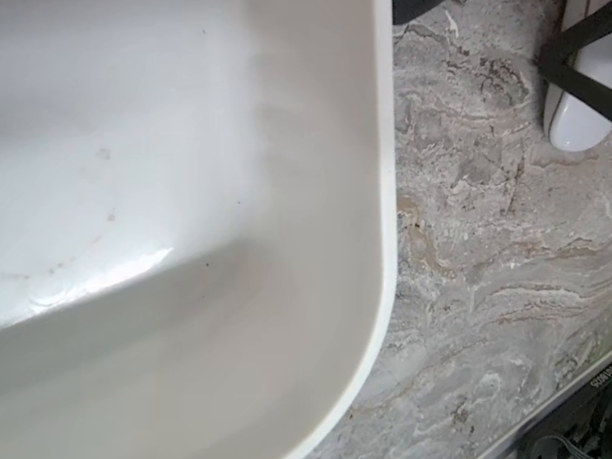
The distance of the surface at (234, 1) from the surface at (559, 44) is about 15.8 centimetres.
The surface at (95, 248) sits 17.7 centimetres from the camera.
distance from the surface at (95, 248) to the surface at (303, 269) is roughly 6.2 centimetres
